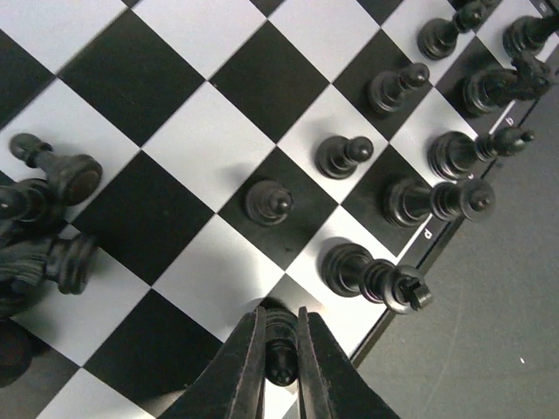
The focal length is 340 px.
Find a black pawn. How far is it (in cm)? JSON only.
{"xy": [72, 175], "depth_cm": 9.2}
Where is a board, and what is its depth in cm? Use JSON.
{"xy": [198, 99], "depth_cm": 11.3}
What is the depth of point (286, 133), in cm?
12.0
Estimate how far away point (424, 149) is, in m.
0.134
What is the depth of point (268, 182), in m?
0.113
